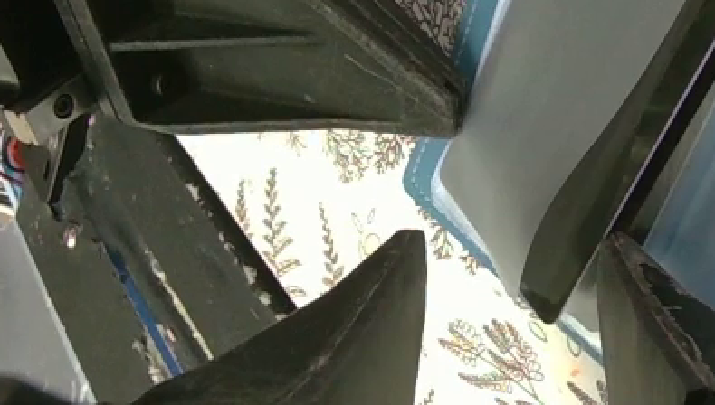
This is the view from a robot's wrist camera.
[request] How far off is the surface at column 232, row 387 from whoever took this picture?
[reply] about 7.9 centimeters
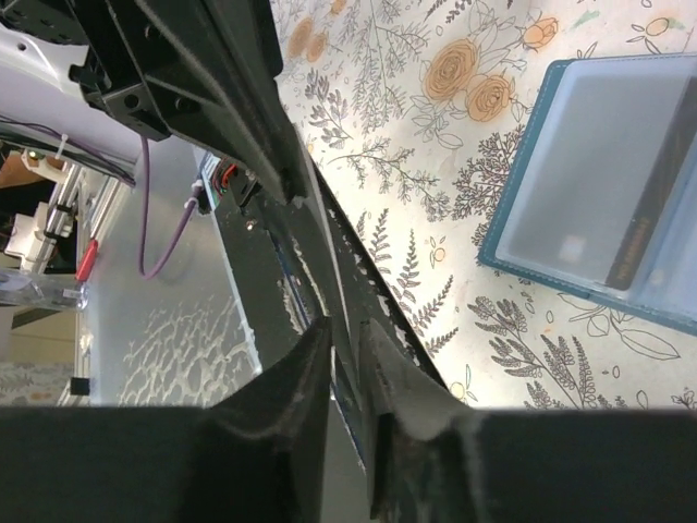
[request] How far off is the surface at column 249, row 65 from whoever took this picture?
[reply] about 15.6 centimeters
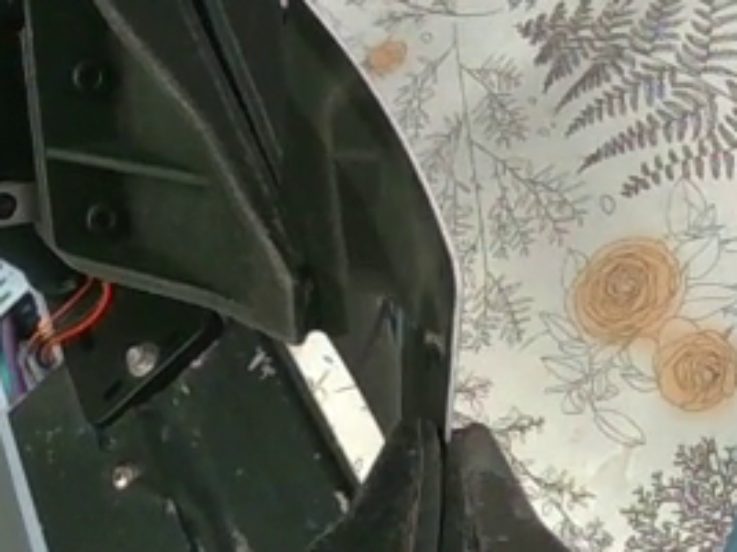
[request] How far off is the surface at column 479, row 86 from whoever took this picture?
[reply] about 47.3 centimeters
